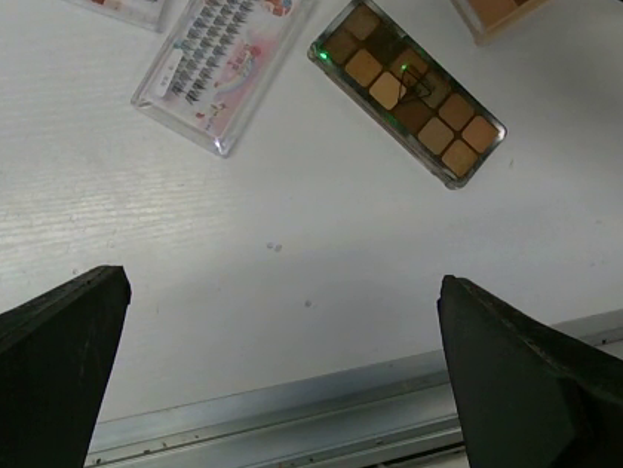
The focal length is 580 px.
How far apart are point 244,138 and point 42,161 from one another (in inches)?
4.64

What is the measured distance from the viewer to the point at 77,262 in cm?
33.7

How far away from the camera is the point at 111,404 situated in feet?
1.11

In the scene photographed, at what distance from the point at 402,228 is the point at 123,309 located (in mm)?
243

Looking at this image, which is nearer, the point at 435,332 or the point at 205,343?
the point at 205,343

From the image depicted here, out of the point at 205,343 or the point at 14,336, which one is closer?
the point at 14,336

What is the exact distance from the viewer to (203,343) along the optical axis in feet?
1.14

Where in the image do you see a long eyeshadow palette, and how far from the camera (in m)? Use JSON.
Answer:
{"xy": [407, 89], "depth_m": 0.367}

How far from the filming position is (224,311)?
350mm

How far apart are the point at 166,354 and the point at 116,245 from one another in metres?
0.07

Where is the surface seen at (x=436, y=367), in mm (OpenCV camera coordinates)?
(81, 86, 378)

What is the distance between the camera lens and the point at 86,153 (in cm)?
33.7

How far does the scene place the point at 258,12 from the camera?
35.4cm

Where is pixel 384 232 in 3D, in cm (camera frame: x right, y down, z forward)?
(4.6, -0.1, 36.7)

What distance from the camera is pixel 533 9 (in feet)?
1.25

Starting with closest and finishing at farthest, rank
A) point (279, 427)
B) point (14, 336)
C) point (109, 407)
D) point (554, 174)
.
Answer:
1. point (14, 336)
2. point (109, 407)
3. point (279, 427)
4. point (554, 174)

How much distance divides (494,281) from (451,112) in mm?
113

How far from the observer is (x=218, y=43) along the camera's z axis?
0.35 meters
